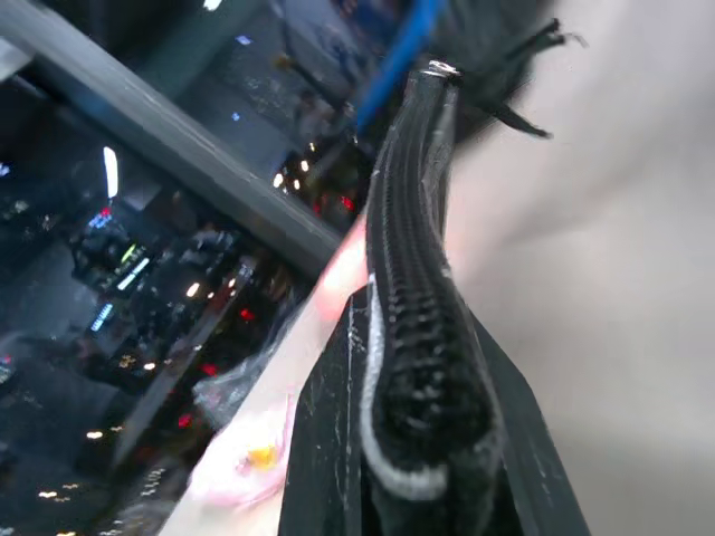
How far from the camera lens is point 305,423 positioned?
0.063 meters

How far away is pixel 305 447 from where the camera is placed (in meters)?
0.061

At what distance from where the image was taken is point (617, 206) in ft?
0.730

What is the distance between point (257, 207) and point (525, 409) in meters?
0.863

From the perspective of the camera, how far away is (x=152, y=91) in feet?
2.677

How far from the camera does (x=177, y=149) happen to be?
2.767ft

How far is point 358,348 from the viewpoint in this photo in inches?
2.60

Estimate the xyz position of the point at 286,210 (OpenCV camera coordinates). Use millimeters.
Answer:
(-142, -122, 882)

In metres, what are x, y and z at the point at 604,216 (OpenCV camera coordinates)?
(0.127, -0.029, 0.226)

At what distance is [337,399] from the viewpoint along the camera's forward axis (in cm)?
6.3

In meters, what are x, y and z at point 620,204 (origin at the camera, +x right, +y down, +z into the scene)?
(0.133, -0.034, 0.221)

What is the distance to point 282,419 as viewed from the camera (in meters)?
0.346

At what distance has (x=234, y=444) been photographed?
1.148 ft
